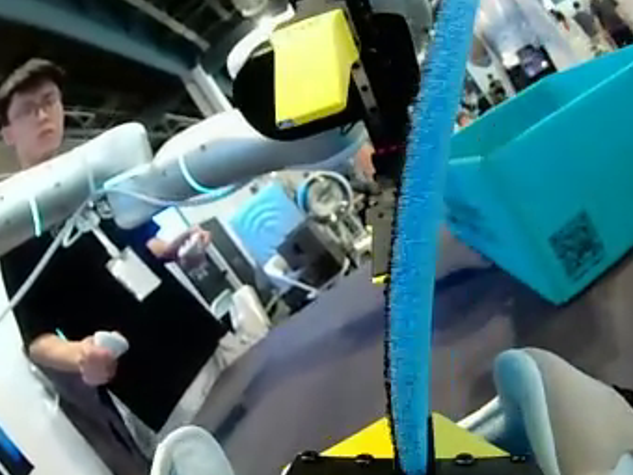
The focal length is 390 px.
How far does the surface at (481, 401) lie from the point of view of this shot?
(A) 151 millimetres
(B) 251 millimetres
B
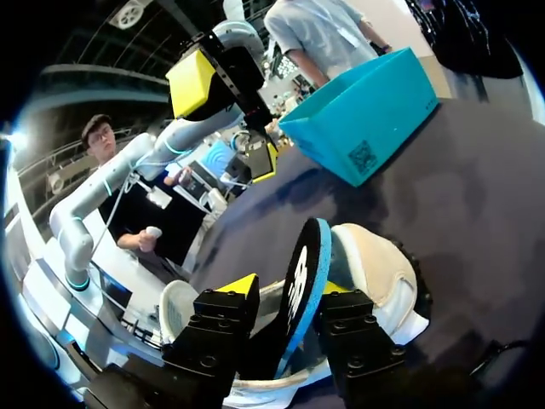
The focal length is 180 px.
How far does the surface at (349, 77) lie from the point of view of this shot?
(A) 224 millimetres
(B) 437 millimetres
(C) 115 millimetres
B
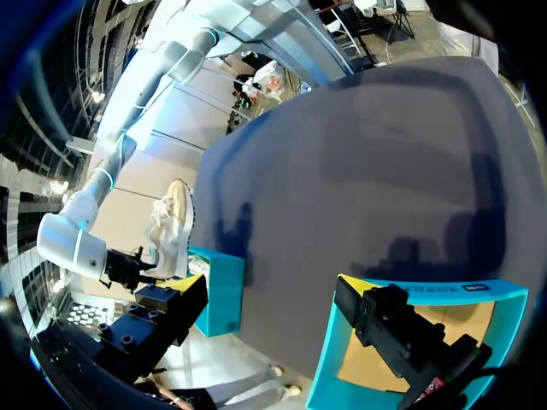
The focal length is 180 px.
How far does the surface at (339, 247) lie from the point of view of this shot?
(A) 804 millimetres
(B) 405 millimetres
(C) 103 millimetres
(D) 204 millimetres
B
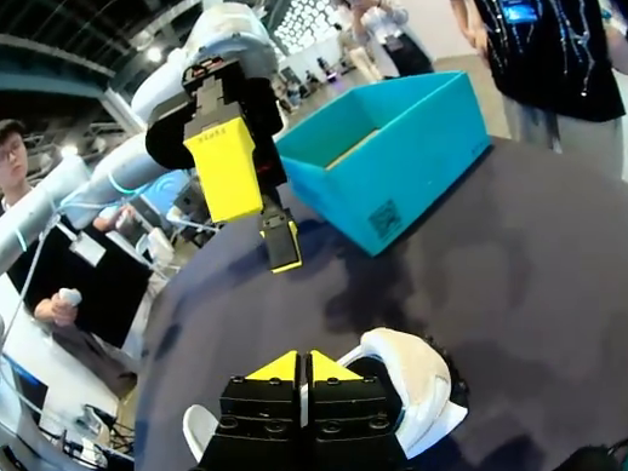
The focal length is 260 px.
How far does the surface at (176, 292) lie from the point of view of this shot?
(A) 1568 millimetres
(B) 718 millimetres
B
